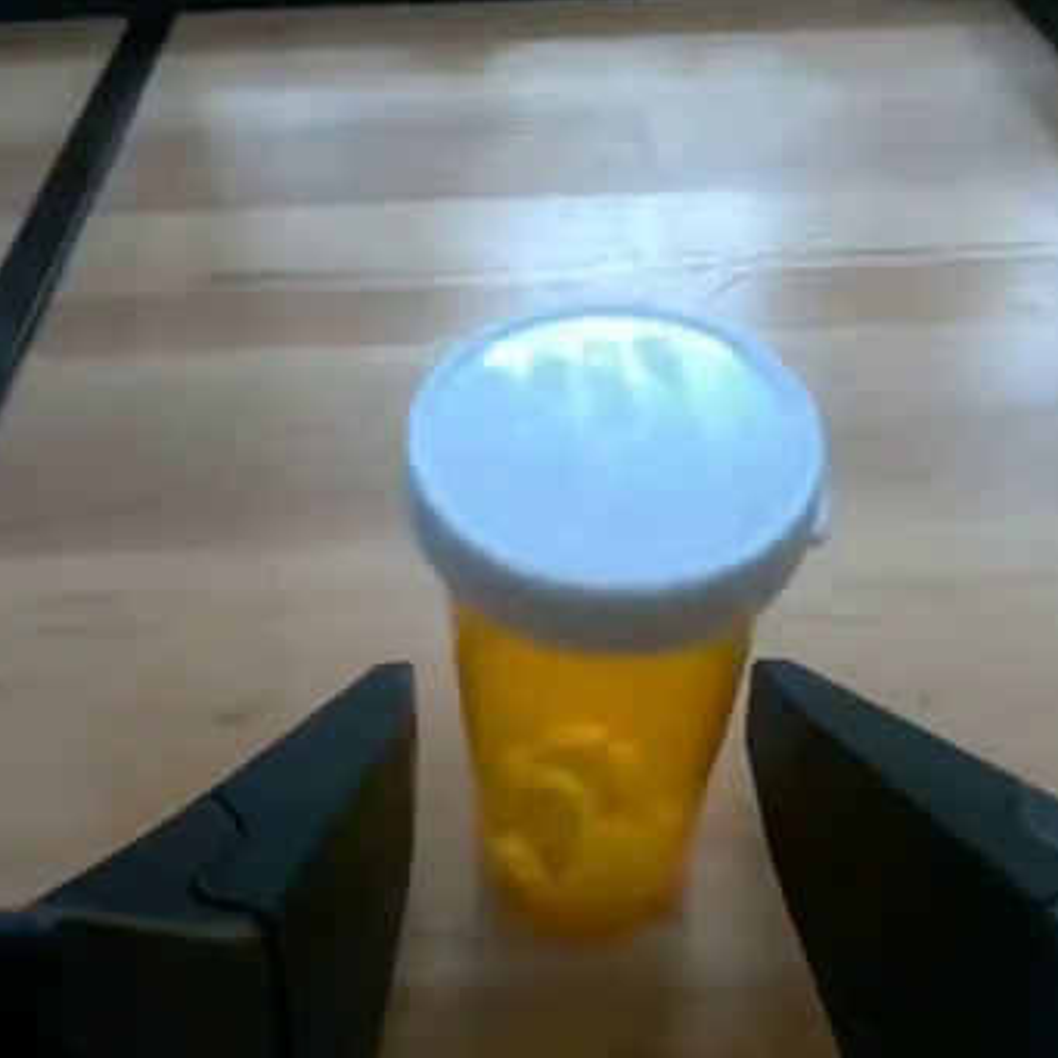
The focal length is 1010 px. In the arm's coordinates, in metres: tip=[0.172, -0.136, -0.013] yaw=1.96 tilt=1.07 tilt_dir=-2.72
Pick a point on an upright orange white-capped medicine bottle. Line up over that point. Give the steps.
Upright orange white-capped medicine bottle: pixel (609, 603)
Going straight down, the gripper lands at: (599, 698)
Offset right in the image ≈ -0.001 m
Offset up in the image ≈ -0.020 m (measured parallel to the ground, though from here the point appears above the landing spot)
Image right, in the arm's axes = (cos(yaw), sin(yaw)) = (cos(1.96), sin(1.96)) = (-0.379, 0.925)
Image up, in the arm's axes = (-sin(yaw), cos(yaw)) = (-0.925, -0.379)
Move = offset right × image right + offset up × image up = -0.001 × (-0.379, 0.925) + (-0.020) × (-0.925, -0.379) = (0.019, 0.007) m
Target = tip + move = (0.172, -0.136) + (0.019, 0.007) = (0.191, -0.129) m
Length of the move = √(0.019² + 0.007²) = 0.02025 m
Lined up already (within 0.02 m)? 0.02025 ≥ 0.02, so no
